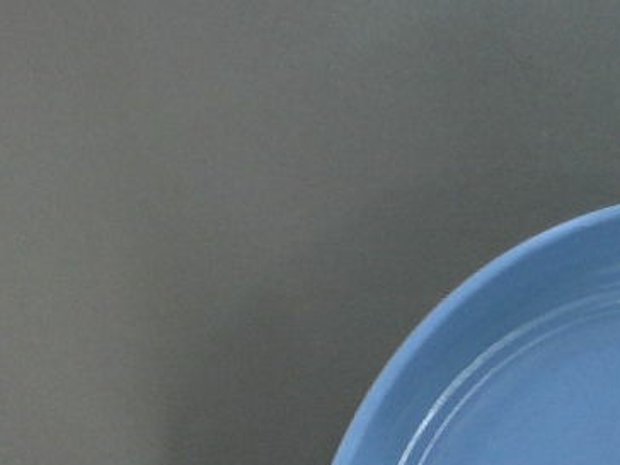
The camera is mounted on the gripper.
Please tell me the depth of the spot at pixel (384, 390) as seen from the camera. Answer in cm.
17.6 cm.
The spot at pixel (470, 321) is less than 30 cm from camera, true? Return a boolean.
True
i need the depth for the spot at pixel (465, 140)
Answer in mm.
209 mm.
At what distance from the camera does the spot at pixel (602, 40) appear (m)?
0.222 m.
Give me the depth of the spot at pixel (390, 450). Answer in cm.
17.9 cm.
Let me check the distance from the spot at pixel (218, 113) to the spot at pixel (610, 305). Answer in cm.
10.7 cm.
